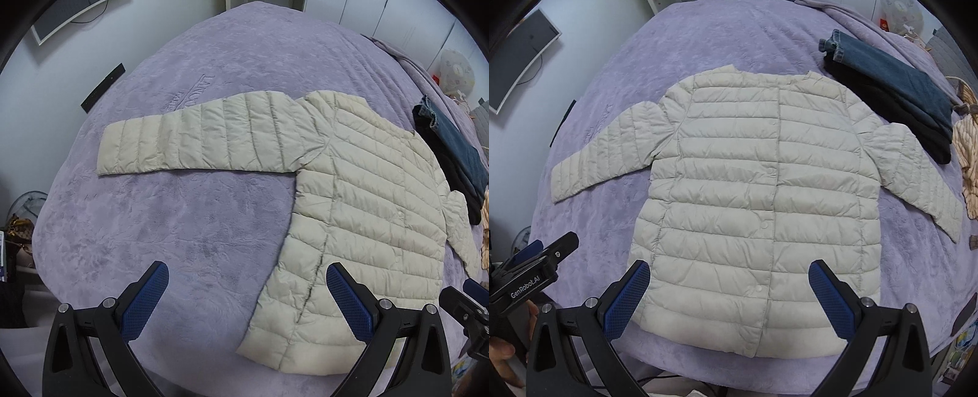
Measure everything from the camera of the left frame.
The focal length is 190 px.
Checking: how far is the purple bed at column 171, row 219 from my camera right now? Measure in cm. 23.5 centimeters
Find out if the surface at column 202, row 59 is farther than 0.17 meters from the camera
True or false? true
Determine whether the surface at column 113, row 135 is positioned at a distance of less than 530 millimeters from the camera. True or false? true
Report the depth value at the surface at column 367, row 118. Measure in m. 0.285 meters
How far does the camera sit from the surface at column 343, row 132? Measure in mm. 269 millimeters
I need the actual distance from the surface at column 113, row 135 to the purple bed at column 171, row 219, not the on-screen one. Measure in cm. 20.9 centimeters
